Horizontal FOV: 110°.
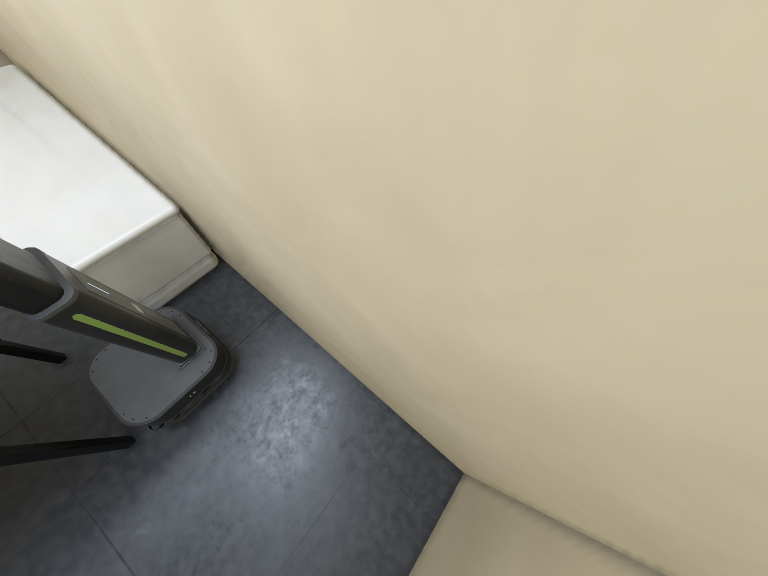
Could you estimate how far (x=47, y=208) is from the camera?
3.813ft

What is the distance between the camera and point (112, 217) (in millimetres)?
1176

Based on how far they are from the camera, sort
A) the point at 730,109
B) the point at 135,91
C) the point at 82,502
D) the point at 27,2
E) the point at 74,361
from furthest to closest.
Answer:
the point at 74,361 → the point at 82,502 → the point at 27,2 → the point at 135,91 → the point at 730,109

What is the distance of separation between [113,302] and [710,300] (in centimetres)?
122.7

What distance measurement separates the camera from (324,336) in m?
1.195

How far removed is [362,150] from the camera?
234 mm

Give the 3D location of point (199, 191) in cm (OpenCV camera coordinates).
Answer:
(-53.0, -27.7, 77.8)

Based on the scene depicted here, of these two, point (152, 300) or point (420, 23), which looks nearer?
point (420, 23)

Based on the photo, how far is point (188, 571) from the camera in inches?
44.03

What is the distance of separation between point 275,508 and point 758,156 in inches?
65.83

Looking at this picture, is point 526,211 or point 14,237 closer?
point 526,211

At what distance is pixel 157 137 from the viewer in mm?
659

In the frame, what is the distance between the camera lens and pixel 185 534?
3.823ft

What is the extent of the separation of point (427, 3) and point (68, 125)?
2154mm

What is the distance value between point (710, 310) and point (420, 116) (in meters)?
0.200

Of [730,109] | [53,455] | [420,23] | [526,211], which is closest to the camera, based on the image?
[730,109]

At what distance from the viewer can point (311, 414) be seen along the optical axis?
1.411 metres

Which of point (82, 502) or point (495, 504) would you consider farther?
point (82, 502)

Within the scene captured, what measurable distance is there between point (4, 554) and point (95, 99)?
1.783m

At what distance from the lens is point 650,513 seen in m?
0.358

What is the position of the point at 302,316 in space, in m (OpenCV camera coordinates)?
(-0.363, 0.127, 1.205)

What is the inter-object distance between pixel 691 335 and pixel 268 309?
1710 millimetres

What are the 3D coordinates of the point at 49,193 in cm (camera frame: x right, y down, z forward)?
(-147.6, -41.7, 119.5)
